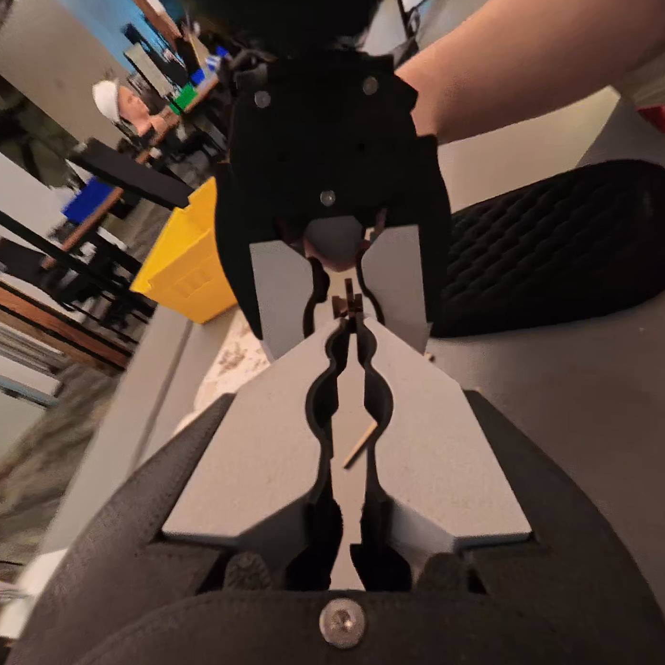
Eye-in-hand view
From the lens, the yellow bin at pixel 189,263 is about 19.8 inches away.
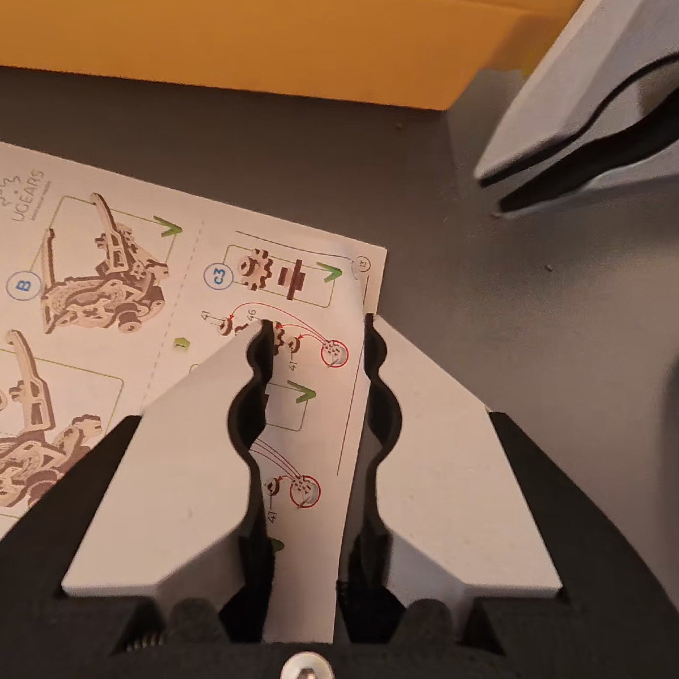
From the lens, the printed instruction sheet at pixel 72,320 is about 5.5 inches away.
